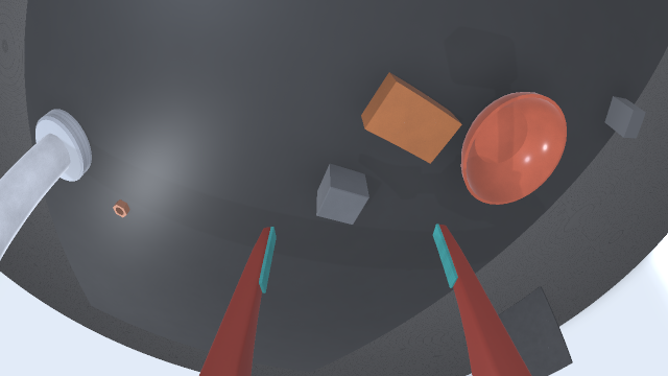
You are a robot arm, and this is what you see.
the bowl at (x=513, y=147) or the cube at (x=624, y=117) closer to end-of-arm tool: The bowl.
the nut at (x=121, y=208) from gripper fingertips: 30.2 cm.
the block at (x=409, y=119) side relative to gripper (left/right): Right.
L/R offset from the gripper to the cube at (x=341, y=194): Left by 0.5 cm.
